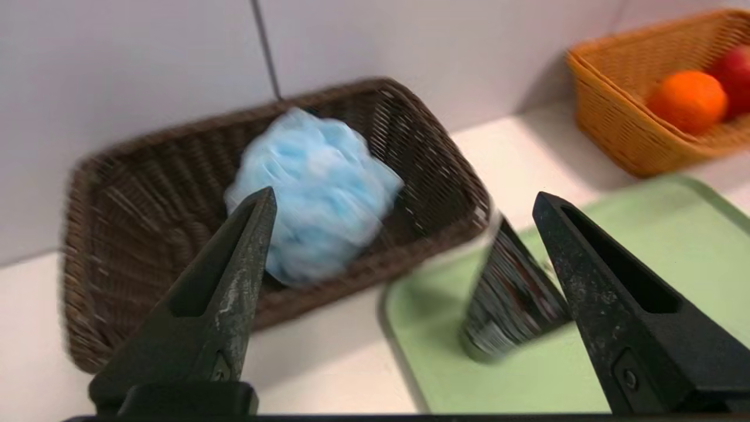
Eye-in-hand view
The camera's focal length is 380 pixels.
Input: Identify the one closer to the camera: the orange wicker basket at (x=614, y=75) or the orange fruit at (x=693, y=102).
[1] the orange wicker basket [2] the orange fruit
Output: 2
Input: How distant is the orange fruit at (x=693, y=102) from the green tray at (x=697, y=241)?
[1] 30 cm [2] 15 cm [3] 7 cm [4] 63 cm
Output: 2
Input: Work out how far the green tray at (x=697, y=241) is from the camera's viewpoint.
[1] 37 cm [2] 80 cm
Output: 1
